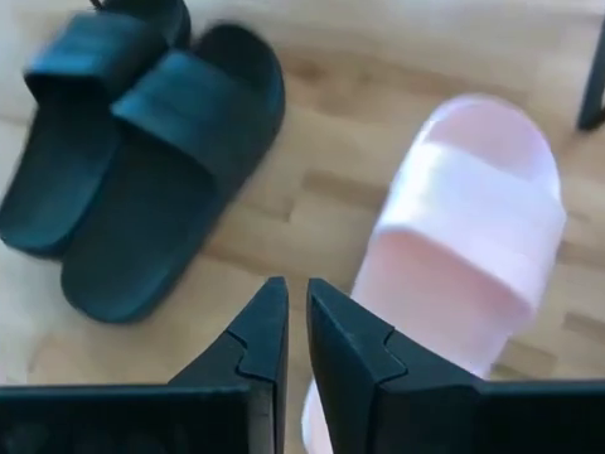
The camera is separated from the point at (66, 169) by 0.292 m.
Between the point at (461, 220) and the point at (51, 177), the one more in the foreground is the point at (461, 220).
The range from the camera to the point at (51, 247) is 0.272 m.
